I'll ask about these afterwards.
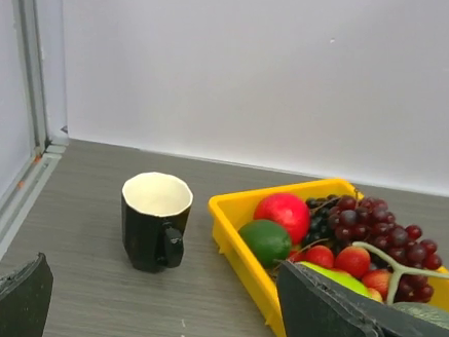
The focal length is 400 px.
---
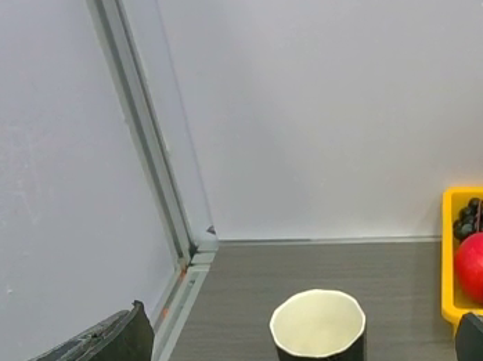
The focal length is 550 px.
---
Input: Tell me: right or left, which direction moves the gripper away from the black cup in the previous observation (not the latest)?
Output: right
